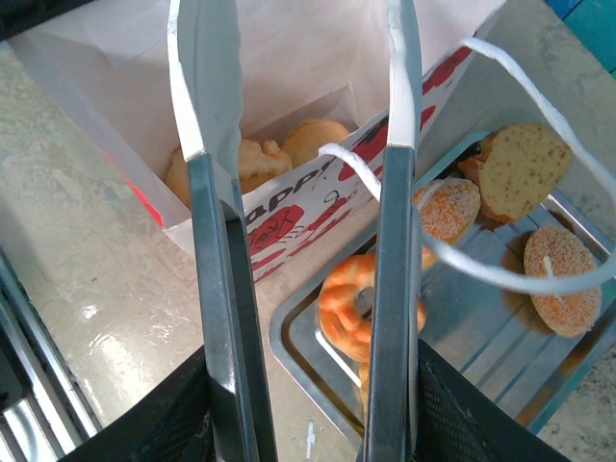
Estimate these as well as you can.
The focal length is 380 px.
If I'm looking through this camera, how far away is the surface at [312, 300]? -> Close to 0.38 m.
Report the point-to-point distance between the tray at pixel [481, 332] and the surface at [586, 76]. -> That's roughly 0.36 m.
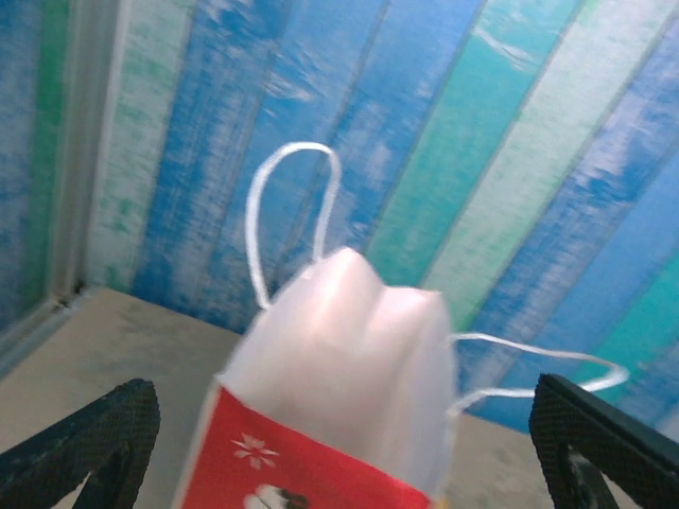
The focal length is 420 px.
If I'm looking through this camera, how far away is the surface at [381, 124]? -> Close to 0.49 m.
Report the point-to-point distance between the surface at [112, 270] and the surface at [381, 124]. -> That's roughly 0.42 m.
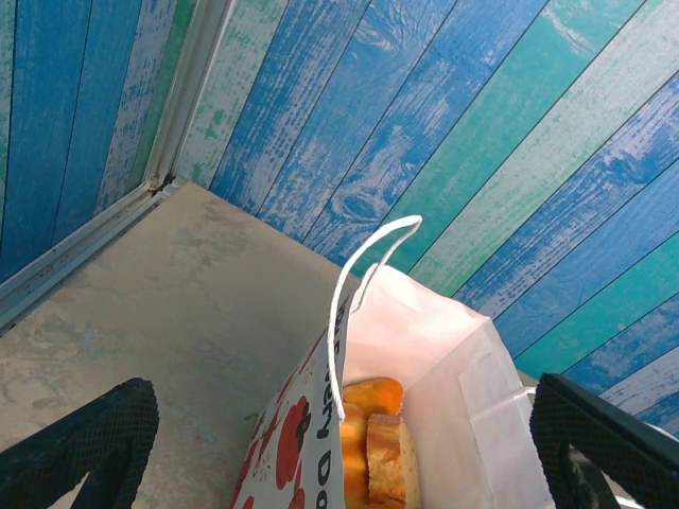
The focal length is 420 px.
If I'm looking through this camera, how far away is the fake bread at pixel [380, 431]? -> Close to 0.31 m.
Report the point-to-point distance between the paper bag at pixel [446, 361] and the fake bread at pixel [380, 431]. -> That's roughly 0.10 m.
